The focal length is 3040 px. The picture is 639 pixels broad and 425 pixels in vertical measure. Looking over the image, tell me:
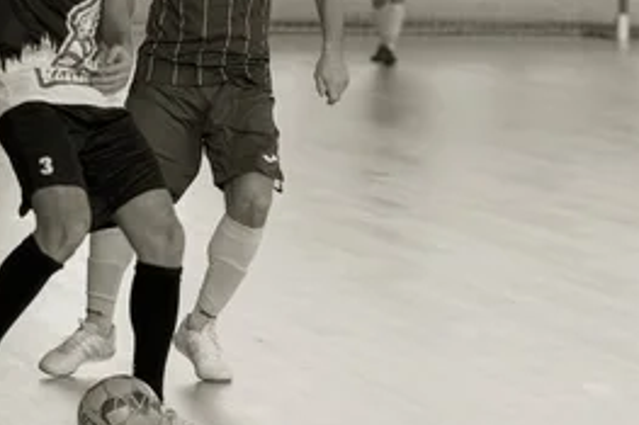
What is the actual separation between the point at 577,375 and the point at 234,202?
1152 millimetres

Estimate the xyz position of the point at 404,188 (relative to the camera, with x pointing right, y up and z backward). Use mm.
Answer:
(410, 117, -14681)

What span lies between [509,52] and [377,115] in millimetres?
7871

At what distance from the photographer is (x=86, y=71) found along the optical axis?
801cm

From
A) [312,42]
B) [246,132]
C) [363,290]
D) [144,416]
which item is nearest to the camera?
[144,416]

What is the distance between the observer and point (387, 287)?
11.1 m

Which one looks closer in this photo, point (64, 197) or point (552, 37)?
point (64, 197)

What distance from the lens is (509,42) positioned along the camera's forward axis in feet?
94.2

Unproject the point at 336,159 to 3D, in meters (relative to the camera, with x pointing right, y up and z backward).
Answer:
(0.09, 0.29, -16.27)

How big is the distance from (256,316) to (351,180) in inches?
184

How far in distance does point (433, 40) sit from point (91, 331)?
19.9 m

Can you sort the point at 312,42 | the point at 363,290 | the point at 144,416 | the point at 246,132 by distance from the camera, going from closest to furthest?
the point at 144,416 < the point at 246,132 < the point at 363,290 < the point at 312,42

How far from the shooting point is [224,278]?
928 cm

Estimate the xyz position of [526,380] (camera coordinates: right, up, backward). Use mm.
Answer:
(613, -498, -9075)

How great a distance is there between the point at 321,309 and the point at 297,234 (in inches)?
90.1

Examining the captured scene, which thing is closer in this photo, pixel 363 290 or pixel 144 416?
pixel 144 416

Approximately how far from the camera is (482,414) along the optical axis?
8.45m

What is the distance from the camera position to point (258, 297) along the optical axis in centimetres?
1089

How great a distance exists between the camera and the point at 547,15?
30.8 meters

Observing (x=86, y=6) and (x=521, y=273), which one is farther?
(x=521, y=273)

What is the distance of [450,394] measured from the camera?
8.80 meters

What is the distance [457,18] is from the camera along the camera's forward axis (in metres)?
30.7

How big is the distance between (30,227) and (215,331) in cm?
349
